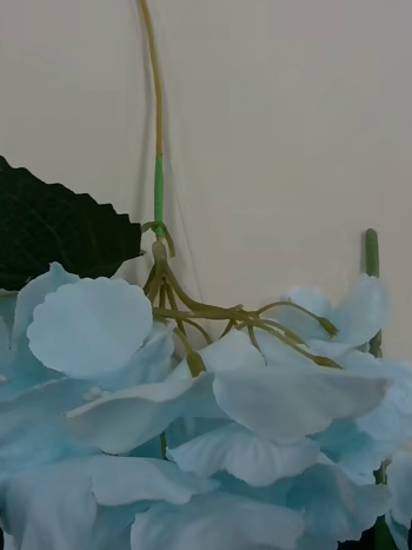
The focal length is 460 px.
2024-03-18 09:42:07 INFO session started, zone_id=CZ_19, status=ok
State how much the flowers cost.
Can't tell from the photo.
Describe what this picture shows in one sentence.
Pale blue artificial-looking flowers with thin greenish-brown stems and a dark green, jagged-edged leaf are seen against a plain light surface.
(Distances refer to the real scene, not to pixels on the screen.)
I'm wondering how far point (399, 337) is from point (81, 346).
165mm
How far into the scene is the blue flower @ (198, 443), counting from the camera?
98mm
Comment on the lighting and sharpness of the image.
The lighting is dim and the image looks rather soft.
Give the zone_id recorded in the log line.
CZ_19
